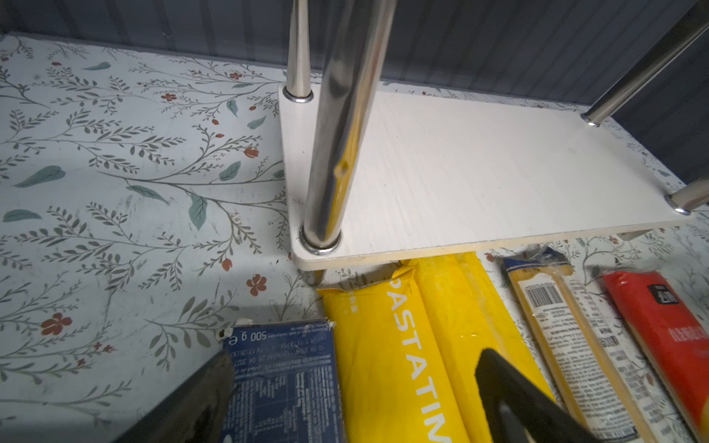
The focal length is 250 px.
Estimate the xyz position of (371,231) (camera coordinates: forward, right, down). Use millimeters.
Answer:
(187, 13, 7)

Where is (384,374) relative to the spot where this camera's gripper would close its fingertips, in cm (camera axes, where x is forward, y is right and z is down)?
(7.7, 2.0, 4.9)

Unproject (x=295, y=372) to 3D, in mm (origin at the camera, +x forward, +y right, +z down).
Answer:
(155, -37, 88)

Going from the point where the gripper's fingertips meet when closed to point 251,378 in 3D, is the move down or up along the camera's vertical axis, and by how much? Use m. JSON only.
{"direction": "down", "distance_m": 0.038}

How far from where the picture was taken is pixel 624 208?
0.282m

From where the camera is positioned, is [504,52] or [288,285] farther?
[504,52]

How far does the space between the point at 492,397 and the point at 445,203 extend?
15.7 cm

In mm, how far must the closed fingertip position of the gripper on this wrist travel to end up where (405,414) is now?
101

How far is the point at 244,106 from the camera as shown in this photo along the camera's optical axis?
324 millimetres

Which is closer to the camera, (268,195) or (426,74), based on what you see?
(268,195)

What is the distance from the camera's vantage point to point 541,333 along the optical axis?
0.228 metres

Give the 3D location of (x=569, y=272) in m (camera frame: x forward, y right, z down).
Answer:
(0.265, 0.230, 0.052)

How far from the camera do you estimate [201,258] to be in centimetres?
21.2

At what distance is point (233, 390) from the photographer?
0.145 metres

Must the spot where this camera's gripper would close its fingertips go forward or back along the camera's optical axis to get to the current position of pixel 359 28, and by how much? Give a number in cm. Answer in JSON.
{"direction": "back", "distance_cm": 2.3}

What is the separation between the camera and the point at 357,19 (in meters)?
0.072

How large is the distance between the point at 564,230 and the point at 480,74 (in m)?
0.416

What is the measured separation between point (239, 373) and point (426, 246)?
0.148 meters

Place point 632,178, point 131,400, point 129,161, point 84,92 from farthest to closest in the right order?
1. point 632,178
2. point 84,92
3. point 129,161
4. point 131,400

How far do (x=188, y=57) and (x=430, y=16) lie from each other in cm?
38.5

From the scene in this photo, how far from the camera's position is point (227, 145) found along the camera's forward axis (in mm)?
283

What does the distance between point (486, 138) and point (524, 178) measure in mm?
60

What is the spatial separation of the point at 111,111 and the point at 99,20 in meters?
0.180

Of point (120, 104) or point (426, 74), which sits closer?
point (120, 104)

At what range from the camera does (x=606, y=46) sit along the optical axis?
527 mm

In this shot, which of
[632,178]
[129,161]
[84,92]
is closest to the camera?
[129,161]

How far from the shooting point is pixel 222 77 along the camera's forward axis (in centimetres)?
34.4
